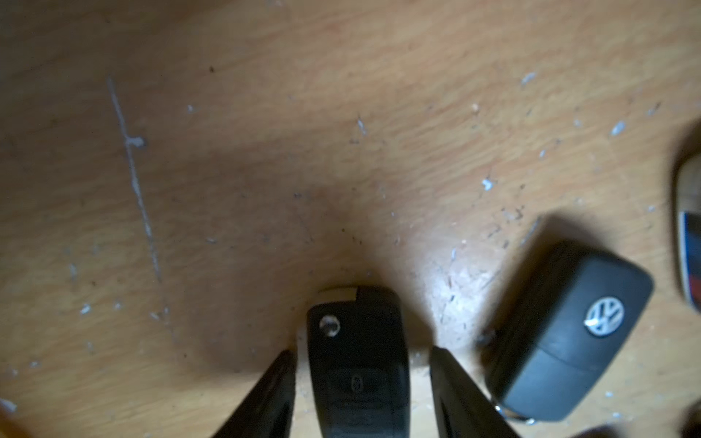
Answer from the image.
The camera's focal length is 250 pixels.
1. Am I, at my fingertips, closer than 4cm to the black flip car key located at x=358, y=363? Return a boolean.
true
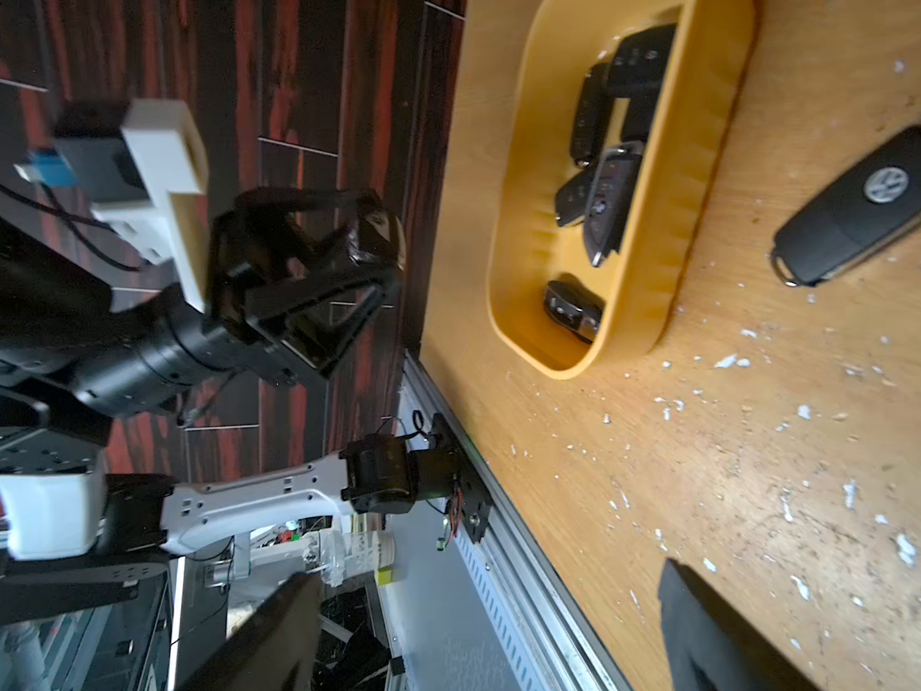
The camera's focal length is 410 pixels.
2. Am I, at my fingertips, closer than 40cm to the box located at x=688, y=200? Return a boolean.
true
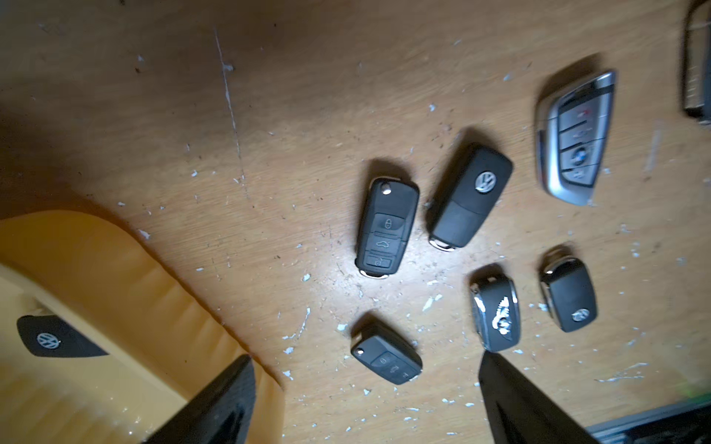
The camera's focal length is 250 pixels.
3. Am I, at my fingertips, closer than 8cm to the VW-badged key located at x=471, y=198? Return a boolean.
false
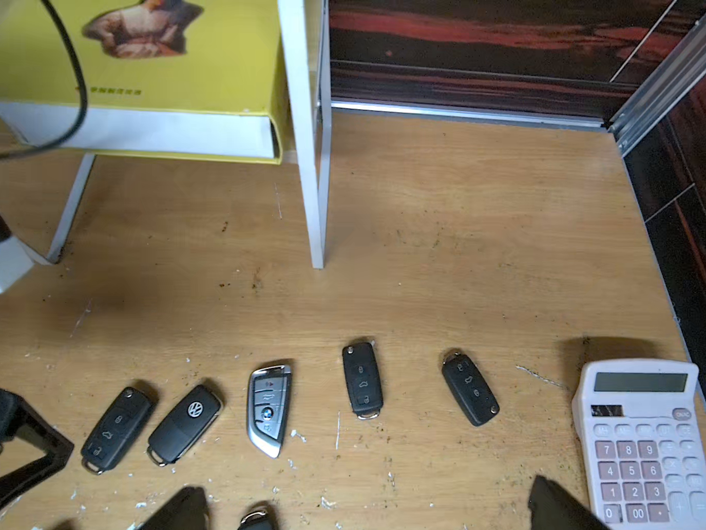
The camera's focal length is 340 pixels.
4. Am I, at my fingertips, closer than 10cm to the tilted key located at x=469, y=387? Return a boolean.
false
